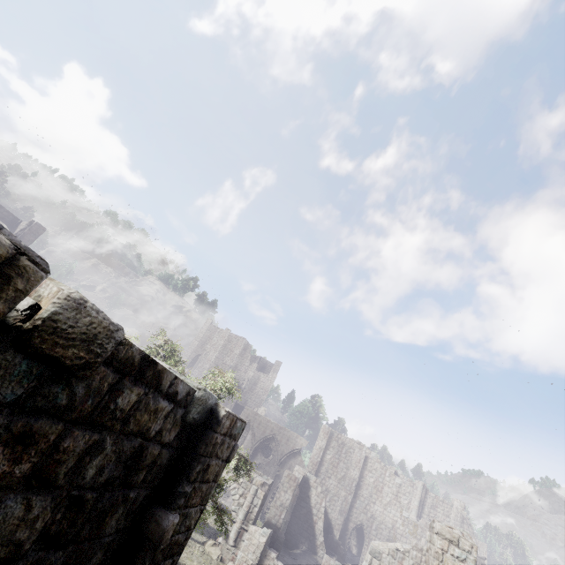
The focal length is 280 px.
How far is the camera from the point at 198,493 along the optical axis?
13.8ft

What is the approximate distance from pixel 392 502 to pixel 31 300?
44074 millimetres

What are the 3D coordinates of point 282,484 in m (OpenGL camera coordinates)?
(0.04, -17.13, -23.98)

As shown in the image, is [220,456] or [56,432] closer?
[56,432]

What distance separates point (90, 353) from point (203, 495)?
3.58 m

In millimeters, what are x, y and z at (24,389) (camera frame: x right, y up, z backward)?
(-1717, -713, -1878)

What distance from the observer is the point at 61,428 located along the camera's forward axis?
220cm

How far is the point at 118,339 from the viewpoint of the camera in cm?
238

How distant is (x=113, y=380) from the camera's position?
254 centimetres

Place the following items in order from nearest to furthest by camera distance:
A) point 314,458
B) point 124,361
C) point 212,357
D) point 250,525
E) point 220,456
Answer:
1. point 124,361
2. point 220,456
3. point 250,525
4. point 314,458
5. point 212,357

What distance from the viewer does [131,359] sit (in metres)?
2.66

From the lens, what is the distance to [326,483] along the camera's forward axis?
36.2 m

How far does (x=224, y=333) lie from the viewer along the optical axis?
216ft

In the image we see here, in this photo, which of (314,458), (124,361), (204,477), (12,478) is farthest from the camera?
(314,458)

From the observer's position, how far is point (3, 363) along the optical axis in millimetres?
1726

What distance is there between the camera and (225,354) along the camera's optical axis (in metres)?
64.1

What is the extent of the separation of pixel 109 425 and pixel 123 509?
1.37 m

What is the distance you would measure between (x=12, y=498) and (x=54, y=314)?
139cm

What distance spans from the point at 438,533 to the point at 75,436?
46.9 ft

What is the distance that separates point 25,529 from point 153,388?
129 cm

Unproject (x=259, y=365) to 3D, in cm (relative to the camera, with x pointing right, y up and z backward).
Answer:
(-584, -2142, -7331)

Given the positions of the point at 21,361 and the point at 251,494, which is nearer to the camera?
the point at 21,361

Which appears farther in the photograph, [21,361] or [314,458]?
[314,458]
